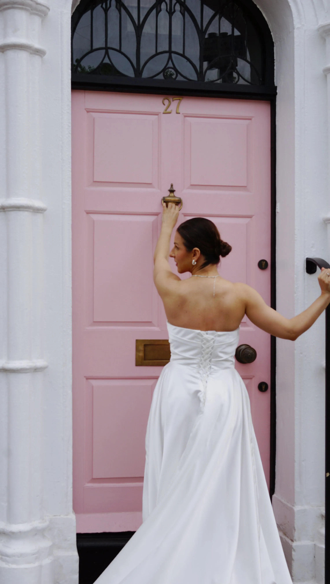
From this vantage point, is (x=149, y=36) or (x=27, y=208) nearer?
(x=27, y=208)

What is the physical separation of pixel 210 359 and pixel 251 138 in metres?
1.50

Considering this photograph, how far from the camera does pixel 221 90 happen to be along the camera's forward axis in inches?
132

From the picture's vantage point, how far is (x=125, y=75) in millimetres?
3307

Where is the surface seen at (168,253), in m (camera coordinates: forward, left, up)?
(2.95, -0.02, 0.20)

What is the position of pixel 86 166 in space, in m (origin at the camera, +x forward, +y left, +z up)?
(3.25, 0.45, 0.72)

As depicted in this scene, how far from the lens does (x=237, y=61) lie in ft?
11.2

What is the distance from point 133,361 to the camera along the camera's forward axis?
3.30 m

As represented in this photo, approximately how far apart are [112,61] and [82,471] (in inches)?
93.5

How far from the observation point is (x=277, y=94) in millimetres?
3402

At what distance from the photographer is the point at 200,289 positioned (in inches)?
101

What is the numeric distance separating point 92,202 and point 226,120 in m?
0.94

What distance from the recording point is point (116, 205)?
327 cm

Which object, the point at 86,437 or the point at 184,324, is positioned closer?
the point at 184,324

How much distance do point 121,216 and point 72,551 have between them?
6.05 feet

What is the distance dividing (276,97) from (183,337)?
5.56 feet

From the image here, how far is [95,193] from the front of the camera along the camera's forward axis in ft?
10.7

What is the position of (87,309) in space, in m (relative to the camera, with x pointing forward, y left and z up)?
(3.27, 0.45, -0.10)

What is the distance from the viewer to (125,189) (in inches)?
129

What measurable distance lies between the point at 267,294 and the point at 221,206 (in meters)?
0.60

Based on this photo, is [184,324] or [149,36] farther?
[149,36]
